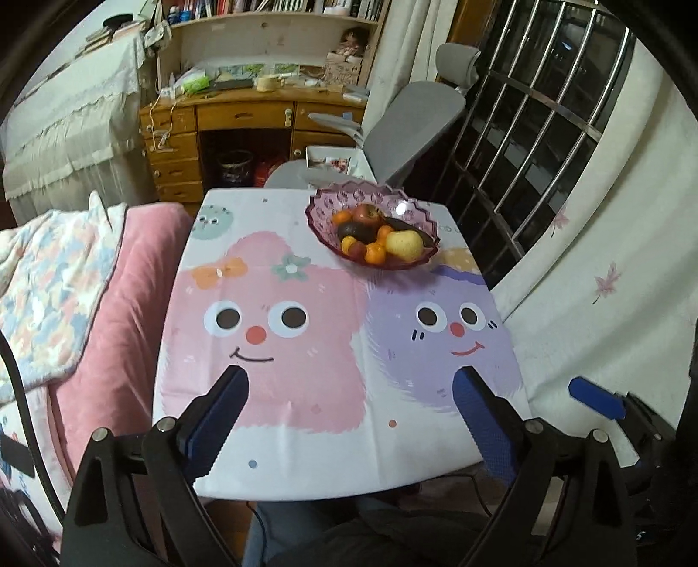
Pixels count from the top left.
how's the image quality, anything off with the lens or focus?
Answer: Wide-angle distortion, dark corners, slightly soft
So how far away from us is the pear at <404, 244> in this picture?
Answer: Roughly 17.7 inches
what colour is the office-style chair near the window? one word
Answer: Grey
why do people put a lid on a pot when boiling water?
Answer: The lid traps heat and steam, so the water boils faster.
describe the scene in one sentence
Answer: A bowl of fruit sits on a table with a cartoon-face tablecloth, with a bed on the left, a wooden desk and grey chair behind, and dark gripper parts in the foreground.
